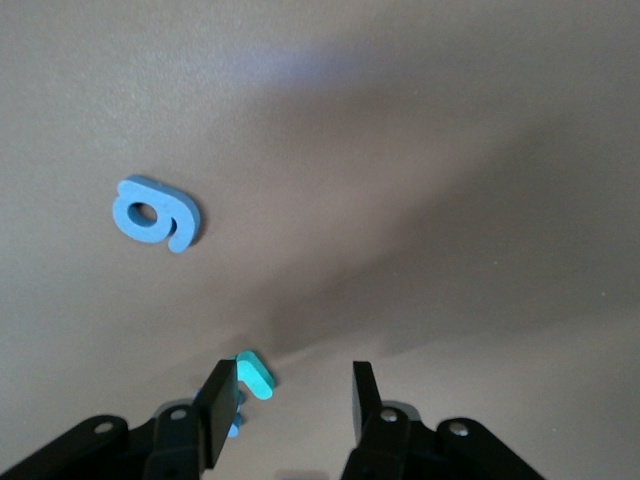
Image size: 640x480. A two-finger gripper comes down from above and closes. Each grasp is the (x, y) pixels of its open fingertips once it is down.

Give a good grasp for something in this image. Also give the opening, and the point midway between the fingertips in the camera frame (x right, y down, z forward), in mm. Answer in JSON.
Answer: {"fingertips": [[147, 260], [174, 161]], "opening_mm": 46, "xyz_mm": [-67, -12, 158]}

